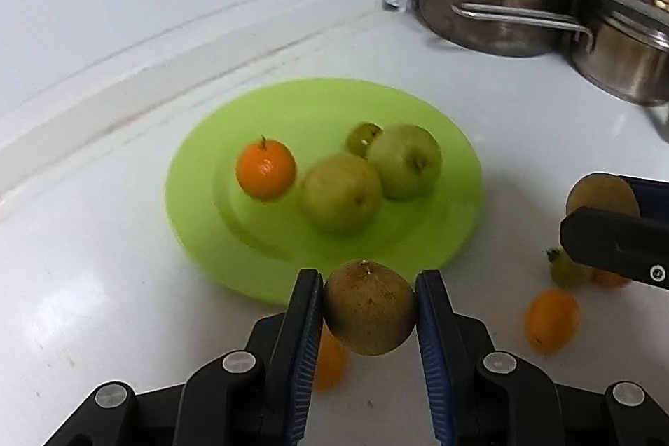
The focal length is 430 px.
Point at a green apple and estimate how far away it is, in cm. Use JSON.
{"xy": [406, 156], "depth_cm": 26.8}
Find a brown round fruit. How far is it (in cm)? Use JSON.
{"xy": [371, 305], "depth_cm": 10.7}
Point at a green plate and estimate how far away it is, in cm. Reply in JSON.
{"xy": [251, 245], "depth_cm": 25.5}
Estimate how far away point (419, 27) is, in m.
0.515
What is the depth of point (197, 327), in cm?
22.2
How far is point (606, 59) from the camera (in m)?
0.414
